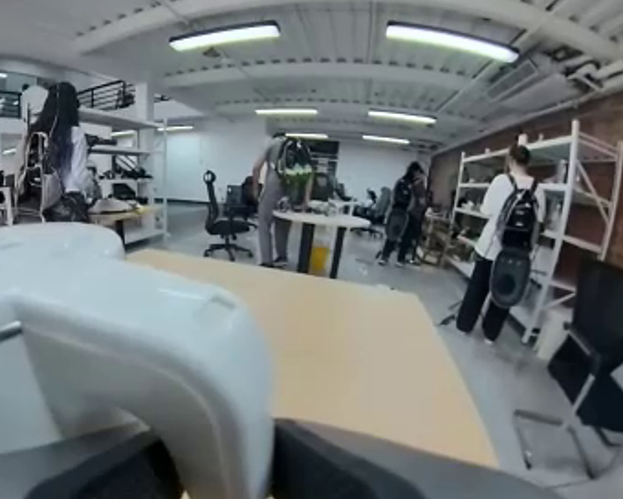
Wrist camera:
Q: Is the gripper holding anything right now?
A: No, the gripper doesn't appear to be holding anything.
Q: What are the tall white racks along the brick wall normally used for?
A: Storing things on shelves
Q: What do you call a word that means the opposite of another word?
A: An antonym
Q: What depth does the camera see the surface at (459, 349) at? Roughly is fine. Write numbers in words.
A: two hundred nineteen centimetres
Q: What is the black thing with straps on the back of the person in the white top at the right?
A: It is a backpack.
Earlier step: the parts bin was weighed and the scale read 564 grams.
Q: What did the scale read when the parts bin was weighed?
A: 564 grams
